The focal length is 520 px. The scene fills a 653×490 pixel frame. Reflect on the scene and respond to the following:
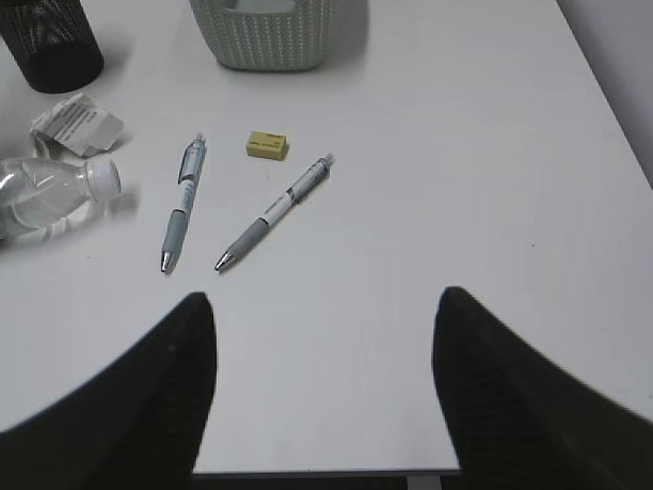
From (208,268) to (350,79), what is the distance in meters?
0.252

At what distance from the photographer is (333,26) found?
1.648ft

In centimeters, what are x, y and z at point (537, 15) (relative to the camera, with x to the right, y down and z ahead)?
(23.6, -25.7, 57.8)

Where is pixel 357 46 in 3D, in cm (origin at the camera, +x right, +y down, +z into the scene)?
(3.4, -21.4, 55.5)

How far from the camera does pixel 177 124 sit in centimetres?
49.0

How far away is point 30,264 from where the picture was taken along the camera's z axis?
40.3cm

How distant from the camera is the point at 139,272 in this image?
396 millimetres

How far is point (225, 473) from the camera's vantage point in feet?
1.034

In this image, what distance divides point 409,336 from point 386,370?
29 millimetres

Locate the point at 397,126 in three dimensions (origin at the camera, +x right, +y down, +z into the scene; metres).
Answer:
(0.066, -0.111, 0.483)

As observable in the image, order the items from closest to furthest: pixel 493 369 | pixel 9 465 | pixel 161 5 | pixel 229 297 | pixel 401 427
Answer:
1. pixel 9 465
2. pixel 493 369
3. pixel 401 427
4. pixel 229 297
5. pixel 161 5

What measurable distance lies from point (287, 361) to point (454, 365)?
0.846ft

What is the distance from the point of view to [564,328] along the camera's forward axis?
1.194 feet

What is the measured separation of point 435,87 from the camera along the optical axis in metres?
0.514

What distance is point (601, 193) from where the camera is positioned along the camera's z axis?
43.1 cm

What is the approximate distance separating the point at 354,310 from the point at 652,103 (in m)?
0.336

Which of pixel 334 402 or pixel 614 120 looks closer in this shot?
pixel 334 402

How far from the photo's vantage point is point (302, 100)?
50.7 centimetres

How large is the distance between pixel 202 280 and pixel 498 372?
1.078 ft

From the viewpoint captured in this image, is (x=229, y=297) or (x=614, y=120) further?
(x=614, y=120)

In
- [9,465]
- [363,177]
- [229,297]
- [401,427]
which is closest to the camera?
[9,465]

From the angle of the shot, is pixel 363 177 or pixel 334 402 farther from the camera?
pixel 363 177

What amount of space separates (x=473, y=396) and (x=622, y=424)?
1.17 inches
